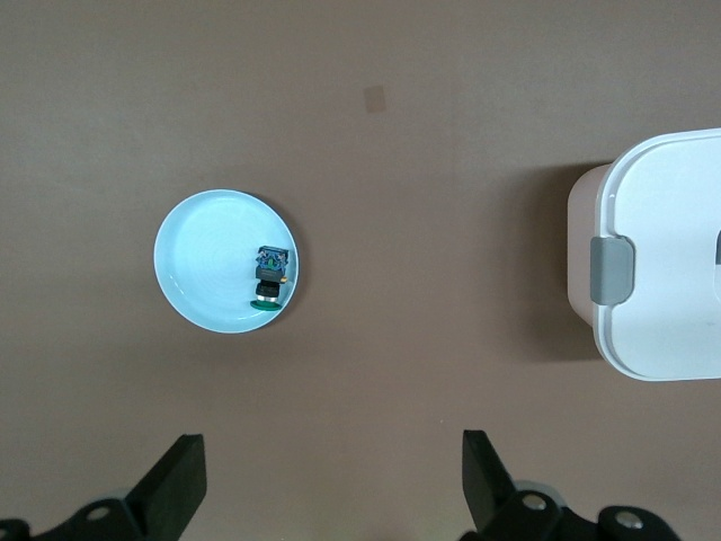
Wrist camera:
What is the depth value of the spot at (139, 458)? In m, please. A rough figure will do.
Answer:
0.63
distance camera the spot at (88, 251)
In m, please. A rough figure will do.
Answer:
0.58
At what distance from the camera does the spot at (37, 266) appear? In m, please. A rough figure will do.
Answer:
0.58
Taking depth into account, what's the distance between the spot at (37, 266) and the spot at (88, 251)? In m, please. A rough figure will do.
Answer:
0.08
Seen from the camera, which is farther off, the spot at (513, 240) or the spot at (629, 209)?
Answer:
spot at (513, 240)
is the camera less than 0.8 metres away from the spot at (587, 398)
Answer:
Yes.
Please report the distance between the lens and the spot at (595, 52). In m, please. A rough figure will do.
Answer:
0.51
